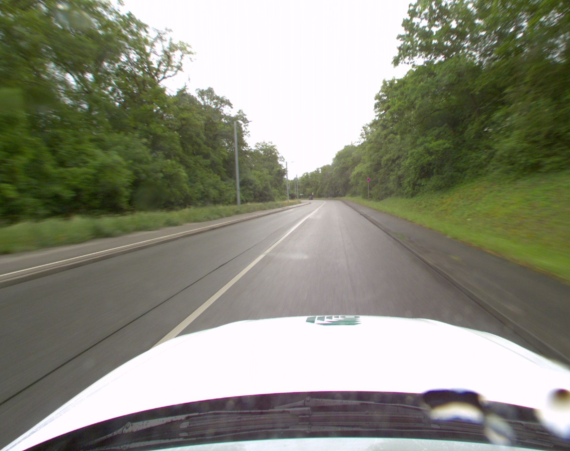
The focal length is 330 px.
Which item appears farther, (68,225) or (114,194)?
(114,194)

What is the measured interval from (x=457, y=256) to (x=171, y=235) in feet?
33.5

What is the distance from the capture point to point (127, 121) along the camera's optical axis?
88.8ft

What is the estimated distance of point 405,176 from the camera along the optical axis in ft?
94.1

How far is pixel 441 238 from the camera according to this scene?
8792 millimetres

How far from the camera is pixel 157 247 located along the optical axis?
1077cm

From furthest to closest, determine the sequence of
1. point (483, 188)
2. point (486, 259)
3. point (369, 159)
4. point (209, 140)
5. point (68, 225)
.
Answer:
point (369, 159)
point (209, 140)
point (483, 188)
point (68, 225)
point (486, 259)

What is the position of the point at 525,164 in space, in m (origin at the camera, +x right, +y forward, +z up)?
(11.11, 13.64, 2.73)

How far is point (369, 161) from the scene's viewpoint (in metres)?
48.1

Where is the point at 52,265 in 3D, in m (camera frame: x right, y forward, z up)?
(-4.87, 7.95, -0.79)

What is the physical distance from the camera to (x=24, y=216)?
14.5 metres

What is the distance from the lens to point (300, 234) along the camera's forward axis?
41.8ft

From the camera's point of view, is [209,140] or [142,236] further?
[209,140]

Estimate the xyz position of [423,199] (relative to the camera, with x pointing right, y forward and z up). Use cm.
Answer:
(1018, 2280, 184)

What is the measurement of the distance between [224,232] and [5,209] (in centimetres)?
823

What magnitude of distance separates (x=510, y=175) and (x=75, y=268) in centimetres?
1735

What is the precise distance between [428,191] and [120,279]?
22951 mm

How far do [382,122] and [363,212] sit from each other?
59.8 ft

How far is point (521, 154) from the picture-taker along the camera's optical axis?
46.3ft

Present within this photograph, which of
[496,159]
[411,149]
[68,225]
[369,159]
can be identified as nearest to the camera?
[68,225]

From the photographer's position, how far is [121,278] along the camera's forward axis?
688 cm

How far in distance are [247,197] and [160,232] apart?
1244 inches

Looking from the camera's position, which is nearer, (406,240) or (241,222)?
(406,240)
